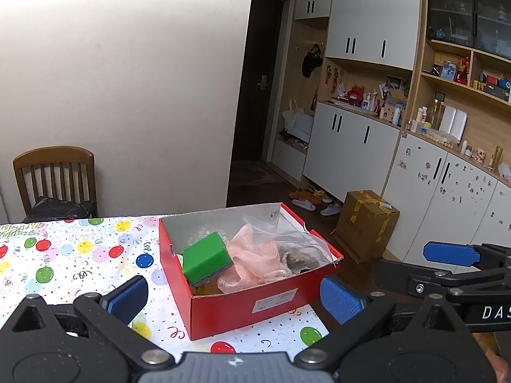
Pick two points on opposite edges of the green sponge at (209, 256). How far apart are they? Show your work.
Real size ≈ 7.0 cm
Endpoints: (183, 272), (225, 247)
Apparent size = √((225 - 183)² + (272 - 247)²) = 49 px
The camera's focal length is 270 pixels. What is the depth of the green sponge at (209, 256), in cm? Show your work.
Depth = focal length · real size / apparent size = 270 · 7.0 / 49 = 38.6 cm
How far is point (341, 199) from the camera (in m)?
2.313
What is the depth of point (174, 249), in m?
0.536
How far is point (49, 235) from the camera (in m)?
0.554
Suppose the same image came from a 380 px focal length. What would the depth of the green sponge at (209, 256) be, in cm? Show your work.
Depth = focal length · real size / apparent size = 380 · 7.0 / 49 = 54.3 cm
